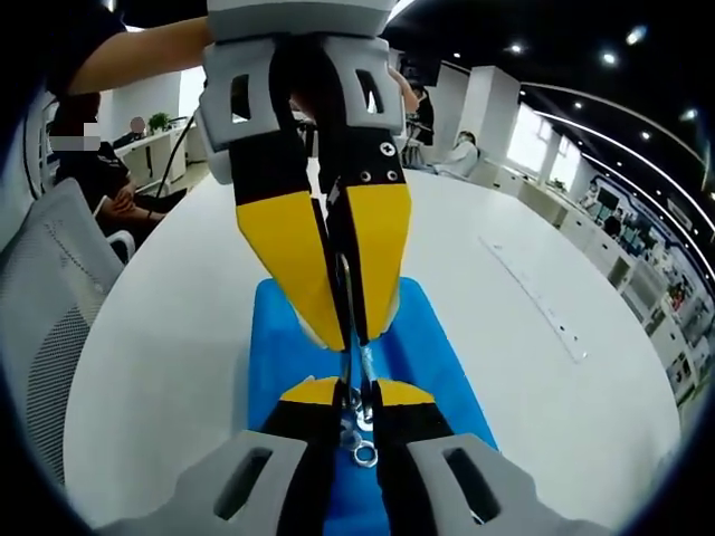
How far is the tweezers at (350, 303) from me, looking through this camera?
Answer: ~74 millimeters
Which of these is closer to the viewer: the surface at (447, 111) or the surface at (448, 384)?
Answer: the surface at (448, 384)
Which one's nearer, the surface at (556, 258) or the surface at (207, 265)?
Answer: the surface at (207, 265)
